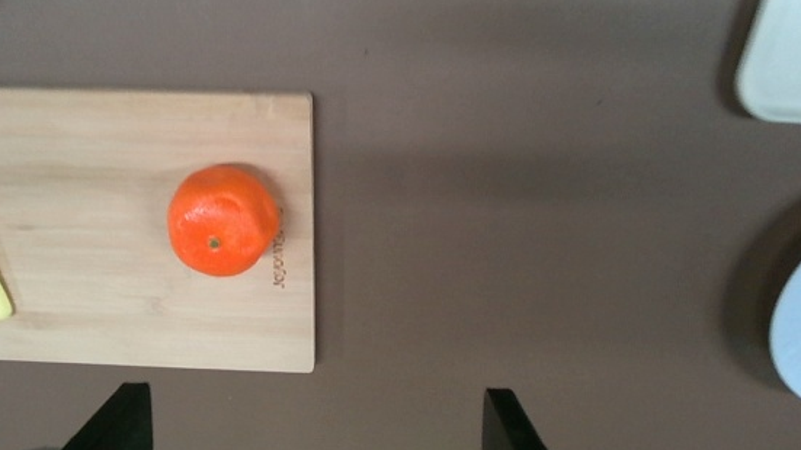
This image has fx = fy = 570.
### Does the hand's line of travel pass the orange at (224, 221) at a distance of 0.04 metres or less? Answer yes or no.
no

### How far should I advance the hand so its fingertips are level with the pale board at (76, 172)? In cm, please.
25.2 centimetres

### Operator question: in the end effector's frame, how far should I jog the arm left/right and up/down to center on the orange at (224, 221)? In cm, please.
left: 7.3 centimetres, then up: 3.5 centimetres

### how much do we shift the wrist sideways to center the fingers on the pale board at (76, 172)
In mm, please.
left: 193 millimetres

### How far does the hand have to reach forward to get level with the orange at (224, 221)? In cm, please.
20.4 centimetres

